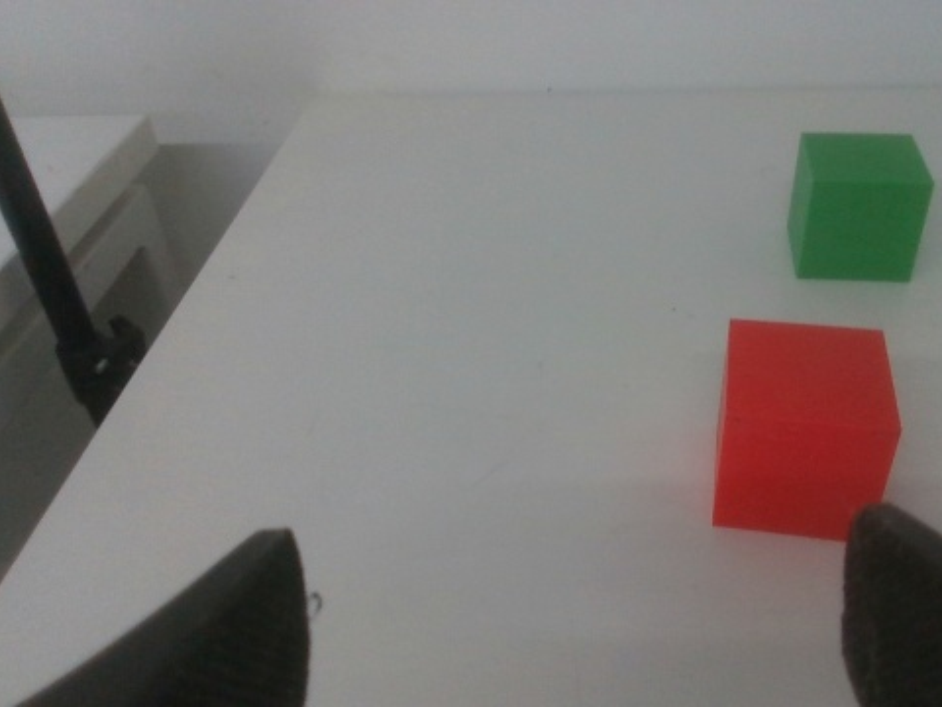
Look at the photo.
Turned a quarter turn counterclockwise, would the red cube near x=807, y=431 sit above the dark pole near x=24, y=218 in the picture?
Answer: Yes.
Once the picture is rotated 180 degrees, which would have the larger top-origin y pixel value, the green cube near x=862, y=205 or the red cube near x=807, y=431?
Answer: The green cube.
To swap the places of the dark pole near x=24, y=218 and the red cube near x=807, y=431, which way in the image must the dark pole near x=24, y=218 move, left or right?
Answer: Right.
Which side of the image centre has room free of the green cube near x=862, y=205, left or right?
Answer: Left.
